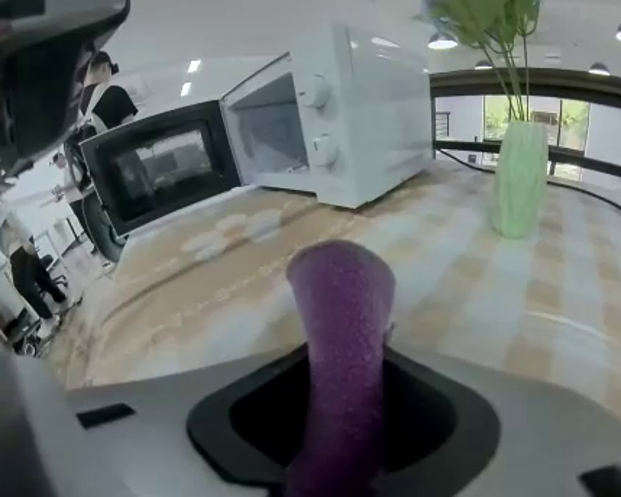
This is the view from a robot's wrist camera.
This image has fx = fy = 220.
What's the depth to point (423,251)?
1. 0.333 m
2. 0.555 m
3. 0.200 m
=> 3. 0.200 m
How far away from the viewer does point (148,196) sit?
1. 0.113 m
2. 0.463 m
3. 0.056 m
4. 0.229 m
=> 2. 0.463 m
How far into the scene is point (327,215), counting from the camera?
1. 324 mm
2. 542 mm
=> 1. 324 mm
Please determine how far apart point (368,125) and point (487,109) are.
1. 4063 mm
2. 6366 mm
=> 2. 6366 mm
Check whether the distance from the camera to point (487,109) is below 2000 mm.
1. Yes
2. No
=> 2. No
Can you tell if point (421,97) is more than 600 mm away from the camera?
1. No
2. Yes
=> 1. No
